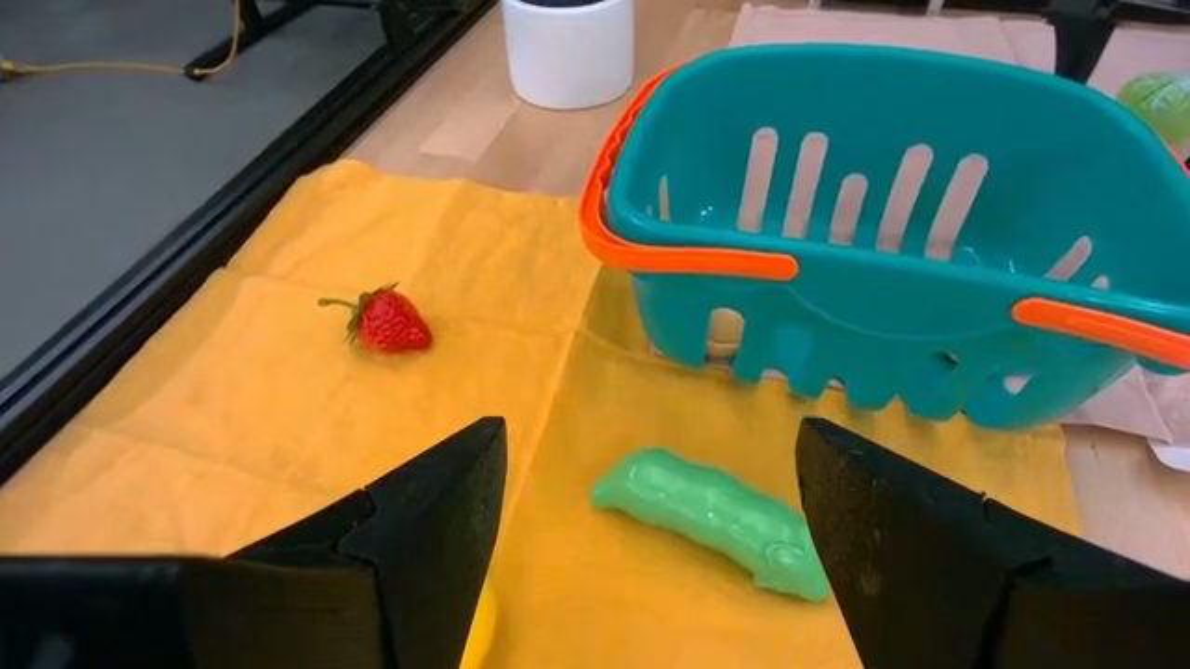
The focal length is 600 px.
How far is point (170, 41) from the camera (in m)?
2.488
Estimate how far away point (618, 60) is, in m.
0.442
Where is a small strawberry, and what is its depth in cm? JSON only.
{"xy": [385, 326], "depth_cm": 28.4}
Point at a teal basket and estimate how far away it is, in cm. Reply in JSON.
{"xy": [919, 203], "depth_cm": 31.9}
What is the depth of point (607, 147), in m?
0.263
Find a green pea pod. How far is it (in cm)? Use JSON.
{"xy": [679, 495], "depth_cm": 21.9}
